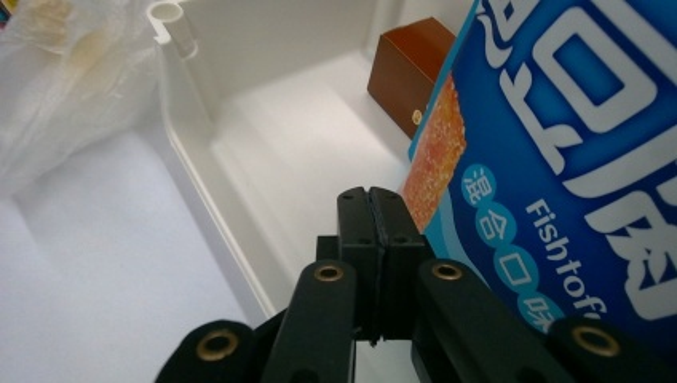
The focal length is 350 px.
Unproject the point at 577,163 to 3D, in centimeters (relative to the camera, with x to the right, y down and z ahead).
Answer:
(6.9, -0.8, 10.0)

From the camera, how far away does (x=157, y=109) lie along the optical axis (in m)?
0.256

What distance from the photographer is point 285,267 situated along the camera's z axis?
20.6cm

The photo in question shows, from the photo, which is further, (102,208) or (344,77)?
(344,77)

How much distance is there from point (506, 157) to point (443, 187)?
0.036 metres

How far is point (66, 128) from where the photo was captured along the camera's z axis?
7.86 inches

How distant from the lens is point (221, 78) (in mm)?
246

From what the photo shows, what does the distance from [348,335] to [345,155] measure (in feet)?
0.664

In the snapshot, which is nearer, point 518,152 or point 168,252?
point 518,152

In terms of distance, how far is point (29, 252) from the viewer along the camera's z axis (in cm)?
19.7

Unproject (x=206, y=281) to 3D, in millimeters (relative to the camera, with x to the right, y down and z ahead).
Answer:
(-75, 52, 199)

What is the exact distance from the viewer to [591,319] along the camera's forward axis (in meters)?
0.060

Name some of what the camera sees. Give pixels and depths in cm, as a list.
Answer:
- tray floor [304, 136]: 25.6 cm
- blue bag [575, 160]: 10.0 cm

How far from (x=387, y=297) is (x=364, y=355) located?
0.413 ft

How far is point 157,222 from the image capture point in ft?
0.702

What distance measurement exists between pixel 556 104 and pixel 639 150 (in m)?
0.024

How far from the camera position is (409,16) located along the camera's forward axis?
276 mm

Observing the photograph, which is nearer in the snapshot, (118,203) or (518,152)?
(518,152)
